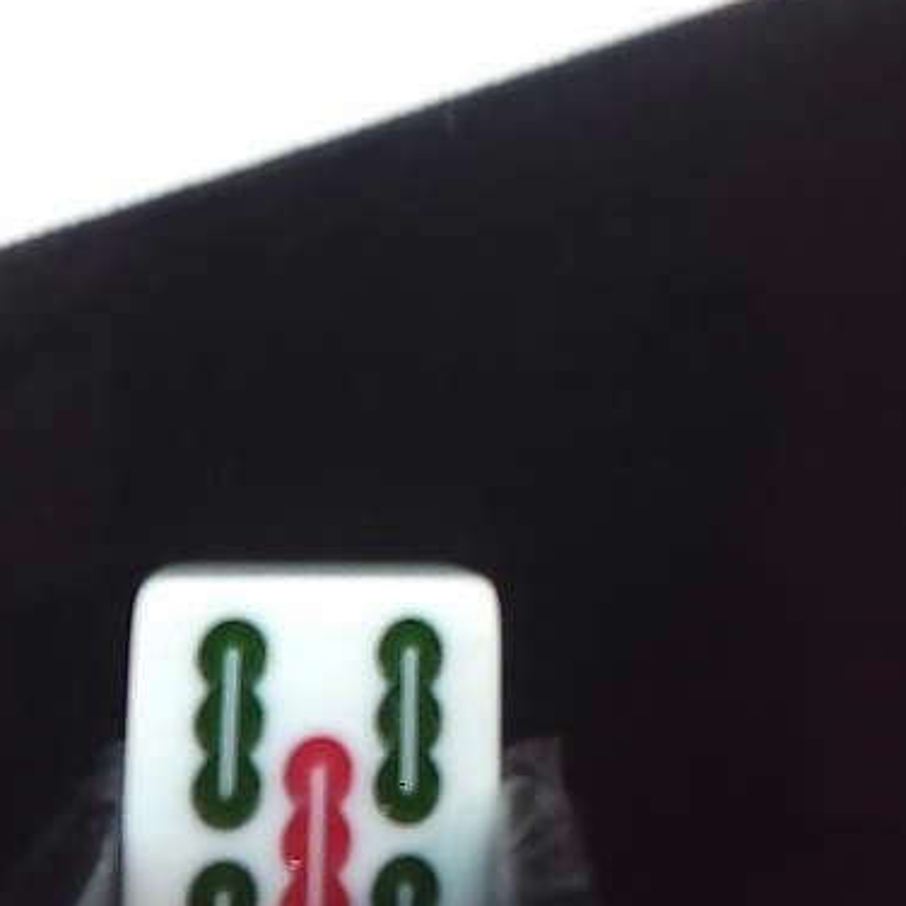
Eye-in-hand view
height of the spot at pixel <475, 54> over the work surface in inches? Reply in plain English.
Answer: Its height is 0.0 inches.
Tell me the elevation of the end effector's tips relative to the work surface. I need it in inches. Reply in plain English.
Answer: The drop is 0.9 inches.
